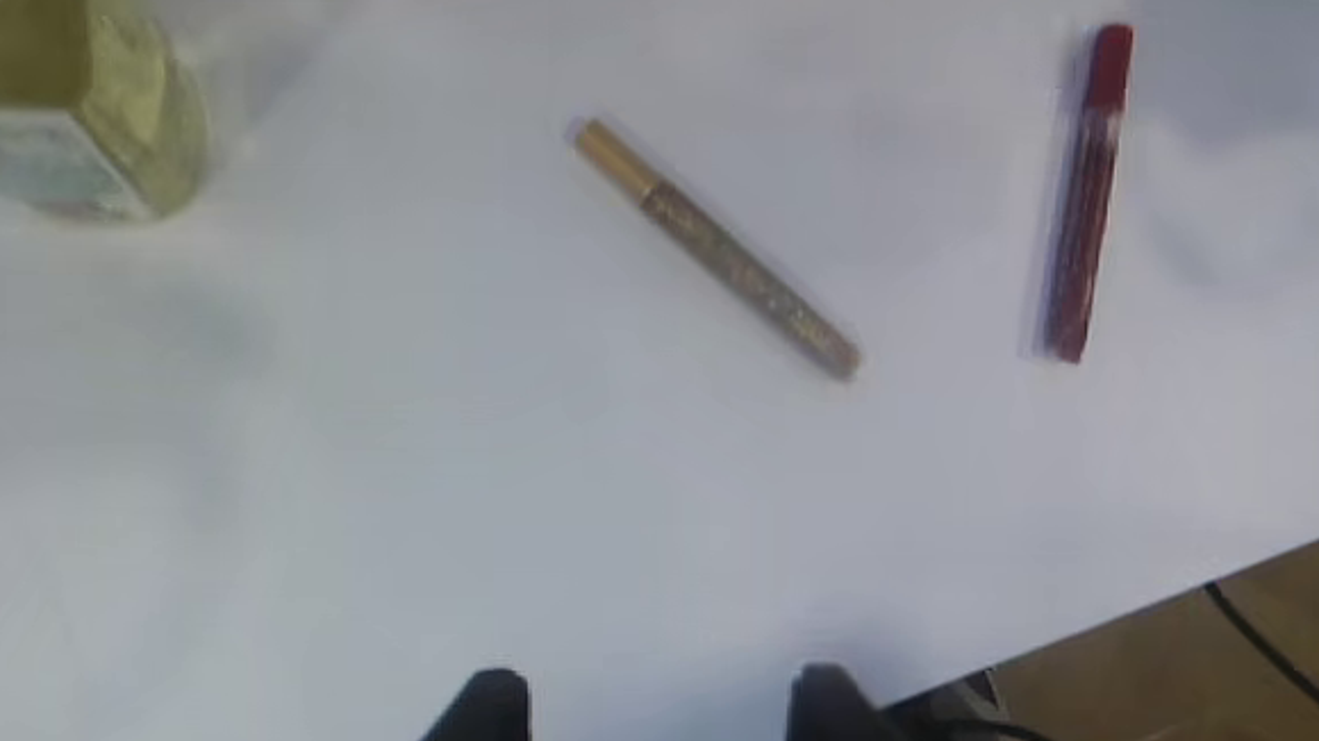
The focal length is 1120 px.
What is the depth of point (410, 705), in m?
0.380
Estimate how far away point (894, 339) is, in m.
0.414
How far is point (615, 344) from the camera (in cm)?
39.3
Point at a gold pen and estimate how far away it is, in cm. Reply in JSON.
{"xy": [667, 205], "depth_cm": 38.2}
